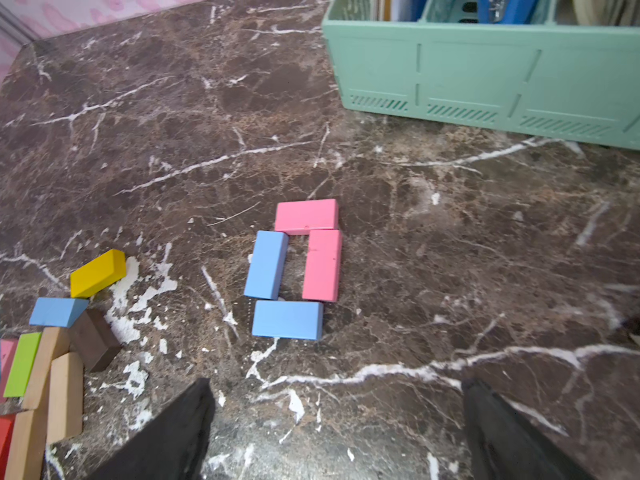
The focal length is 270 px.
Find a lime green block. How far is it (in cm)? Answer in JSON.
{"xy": [17, 381], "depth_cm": 28.7}
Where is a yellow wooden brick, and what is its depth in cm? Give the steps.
Position in the image: (103, 271)
Edge pixels: (89, 262), (104, 287)
Size in the image = sqrt((104 - 89)^2 + (287 - 262)^2) = 29 px
Real size: about 3.5 cm
Depth = focal length * real size / size in the image = 270 * 3.5 / 29 = 32.6 cm
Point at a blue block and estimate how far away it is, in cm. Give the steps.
Position in the image: (281, 319)
Edge pixels: (253, 317), (322, 321)
Size in the image = sqrt((322 - 253)^2 + (321 - 317)^2) = 69 px
Real size: about 6.4 cm
Depth = focal length * real size / size in the image = 270 * 6.4 / 69 = 25.0 cm
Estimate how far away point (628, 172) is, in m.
0.217
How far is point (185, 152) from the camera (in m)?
0.350
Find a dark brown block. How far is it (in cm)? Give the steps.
Position in the image: (97, 345)
Edge pixels: (78, 316), (108, 364)
Size in the image = sqrt((108 - 78)^2 + (364 - 316)^2) = 57 px
Real size: about 6.2 cm
Depth = focal length * real size / size in the image = 270 * 6.2 / 57 = 29.4 cm
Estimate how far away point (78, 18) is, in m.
0.539
